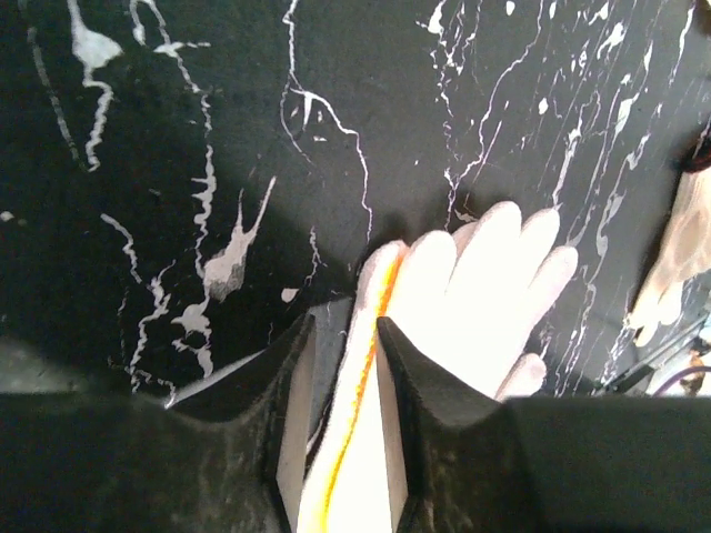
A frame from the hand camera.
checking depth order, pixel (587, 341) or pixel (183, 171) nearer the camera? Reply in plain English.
pixel (183, 171)
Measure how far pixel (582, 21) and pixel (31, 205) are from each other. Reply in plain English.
That's roughly 0.207 m.
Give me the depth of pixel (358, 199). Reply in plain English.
About 0.144 m from the camera.
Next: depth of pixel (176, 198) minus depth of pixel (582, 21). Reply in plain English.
-0.071 m, approximately.
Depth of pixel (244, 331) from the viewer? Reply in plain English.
That's 0.137 m.
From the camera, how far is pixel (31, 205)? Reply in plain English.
Roughly 0.091 m.
